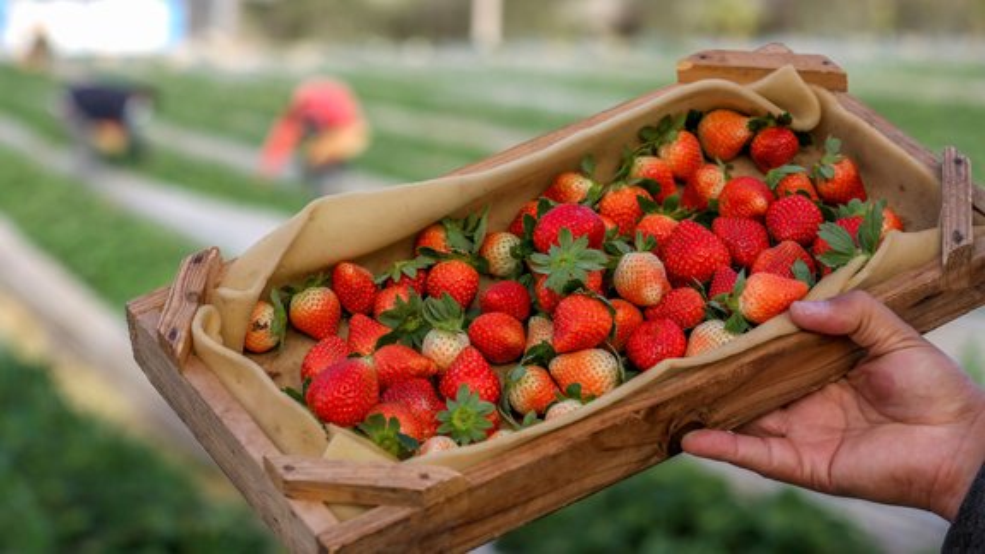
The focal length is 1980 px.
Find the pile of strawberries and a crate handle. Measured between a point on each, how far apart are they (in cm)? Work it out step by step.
Pile of strawberries: pixel (578, 284), depth ≈ 107.6 cm
Crate handle: pixel (363, 481), depth ≈ 93.1 cm
Offset in the image plane ≈ 14.2 cm
Depth offset = 107.6 - 93.1 = 14.5 cm
Total distance = √(offset in the image plane² + depth offset²) = √(14.2² + 14.5²) = 20.3 cm
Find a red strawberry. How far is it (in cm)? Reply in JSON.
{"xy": [344, 392], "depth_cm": 100.8}
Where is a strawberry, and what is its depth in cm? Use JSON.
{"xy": [570, 223], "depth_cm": 109.1}
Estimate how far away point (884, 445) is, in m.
1.06
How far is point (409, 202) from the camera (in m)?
1.11
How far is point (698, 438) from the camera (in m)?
1.02
